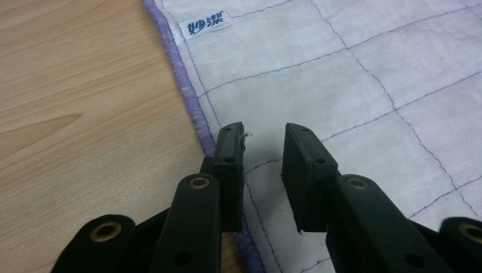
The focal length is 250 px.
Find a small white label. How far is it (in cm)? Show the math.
Position in the image: (208, 23)
Edge pixels: (182, 31), (229, 16)
Span in the image = sqrt((229 - 182)^2 + (31 - 16)^2) = 49 px
Physical span: about 3.1 cm
Depth = focal length * physical span / span in the image = 250 * 3.1 / 49 = 15.8 cm
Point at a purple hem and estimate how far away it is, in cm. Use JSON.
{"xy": [248, 251], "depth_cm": 9.8}
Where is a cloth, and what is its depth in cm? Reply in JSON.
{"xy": [358, 69], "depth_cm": 14.1}
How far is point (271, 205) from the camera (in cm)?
10.6
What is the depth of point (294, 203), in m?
0.08
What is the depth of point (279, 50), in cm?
14.3
